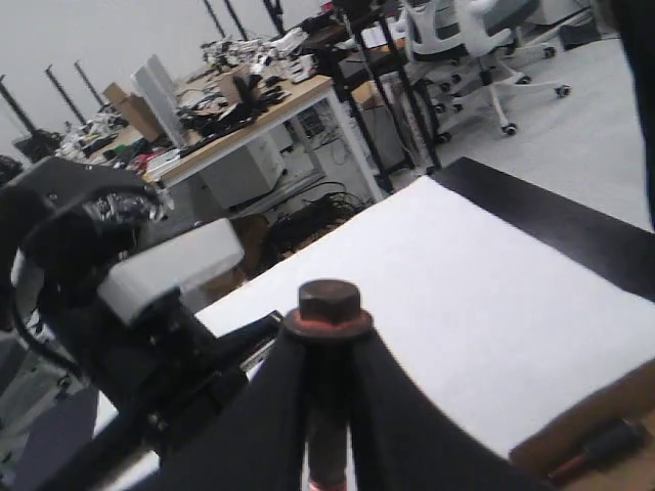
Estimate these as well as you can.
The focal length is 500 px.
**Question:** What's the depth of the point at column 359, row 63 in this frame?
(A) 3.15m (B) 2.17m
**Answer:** B

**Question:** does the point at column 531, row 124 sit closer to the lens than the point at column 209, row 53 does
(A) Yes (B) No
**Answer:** A

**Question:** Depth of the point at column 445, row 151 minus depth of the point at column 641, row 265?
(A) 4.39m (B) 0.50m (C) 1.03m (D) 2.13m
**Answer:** D

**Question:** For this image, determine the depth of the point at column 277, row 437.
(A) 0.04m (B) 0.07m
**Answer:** B

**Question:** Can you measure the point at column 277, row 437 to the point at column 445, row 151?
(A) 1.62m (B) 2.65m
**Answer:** B

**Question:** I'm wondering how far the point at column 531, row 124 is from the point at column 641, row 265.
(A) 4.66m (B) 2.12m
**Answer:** B

